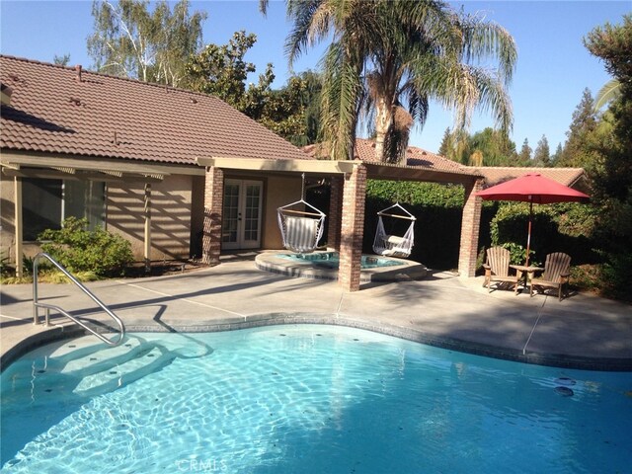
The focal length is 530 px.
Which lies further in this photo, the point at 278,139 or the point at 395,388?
the point at 278,139

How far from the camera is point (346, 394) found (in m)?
7.17

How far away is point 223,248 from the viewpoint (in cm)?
1766

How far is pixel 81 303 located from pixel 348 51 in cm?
1187

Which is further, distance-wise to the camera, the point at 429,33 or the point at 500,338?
the point at 429,33

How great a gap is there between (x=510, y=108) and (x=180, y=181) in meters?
11.1

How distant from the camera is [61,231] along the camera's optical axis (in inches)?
467

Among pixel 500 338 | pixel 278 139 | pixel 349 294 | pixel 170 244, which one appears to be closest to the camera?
pixel 500 338

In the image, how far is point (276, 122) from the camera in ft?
84.0

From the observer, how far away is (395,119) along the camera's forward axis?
65.7ft

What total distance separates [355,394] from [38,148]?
379 inches

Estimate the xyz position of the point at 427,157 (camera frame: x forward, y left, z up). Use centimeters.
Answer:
(3912, -822, 588)

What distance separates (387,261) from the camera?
15.7m

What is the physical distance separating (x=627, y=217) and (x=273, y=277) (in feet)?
26.8

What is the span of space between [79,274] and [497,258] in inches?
390

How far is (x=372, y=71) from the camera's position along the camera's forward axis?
61.8ft

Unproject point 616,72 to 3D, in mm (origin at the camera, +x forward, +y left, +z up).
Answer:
(13273, -7545, 4125)

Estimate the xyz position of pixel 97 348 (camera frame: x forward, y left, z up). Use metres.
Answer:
(7.85, 3.24, -1.65)

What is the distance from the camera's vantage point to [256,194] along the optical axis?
18125 mm

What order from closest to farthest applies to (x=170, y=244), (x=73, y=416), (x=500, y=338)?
1. (x=73, y=416)
2. (x=500, y=338)
3. (x=170, y=244)

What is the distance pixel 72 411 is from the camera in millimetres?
6145

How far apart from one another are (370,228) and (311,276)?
6.47 meters

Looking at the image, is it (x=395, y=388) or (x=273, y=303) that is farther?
(x=273, y=303)
